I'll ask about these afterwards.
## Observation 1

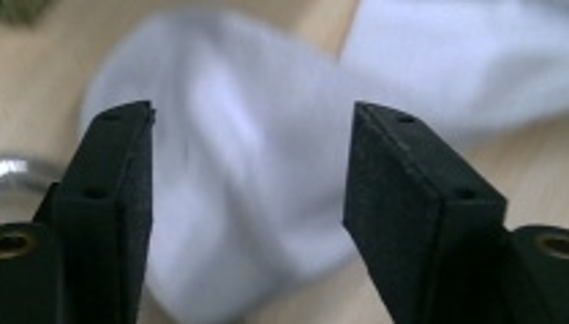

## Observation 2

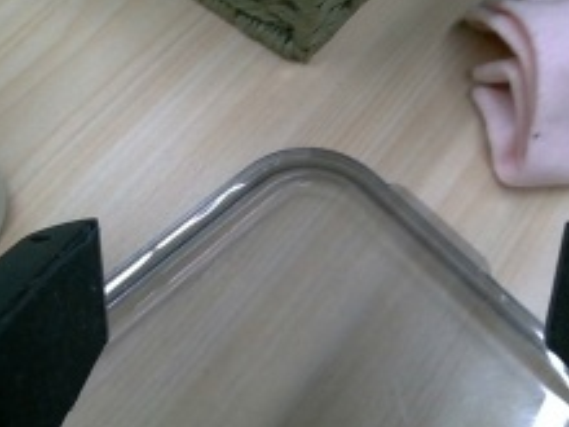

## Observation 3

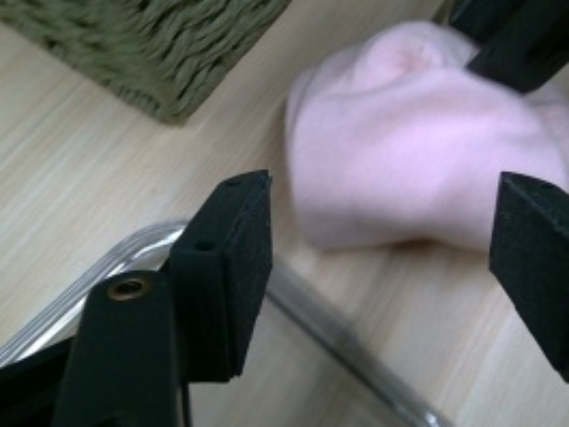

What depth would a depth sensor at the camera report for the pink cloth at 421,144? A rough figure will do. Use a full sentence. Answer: The distance between the lens and the pink cloth at 421,144 is 13cm.
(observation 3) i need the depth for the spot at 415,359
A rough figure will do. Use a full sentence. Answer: The camera's distance to the spot at 415,359 comes out to 14cm.
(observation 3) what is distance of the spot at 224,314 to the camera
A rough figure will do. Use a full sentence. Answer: In camera coordinates, the spot at 224,314 has a depth of 8cm.
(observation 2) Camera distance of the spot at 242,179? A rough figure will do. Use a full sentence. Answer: The distance from the camera to the spot at 242,179 is 19cm.
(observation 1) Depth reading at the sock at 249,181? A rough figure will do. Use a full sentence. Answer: The distance between the lens and the sock at 249,181 is 15cm.
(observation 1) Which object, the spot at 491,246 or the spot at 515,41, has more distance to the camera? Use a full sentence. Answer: Between the spot at 491,246 and the spot at 515,41, the one lying at greater depth is the spot at 515,41.
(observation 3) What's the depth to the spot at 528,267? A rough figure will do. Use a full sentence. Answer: Measured from the camera, the spot at 528,267 is 9cm away.
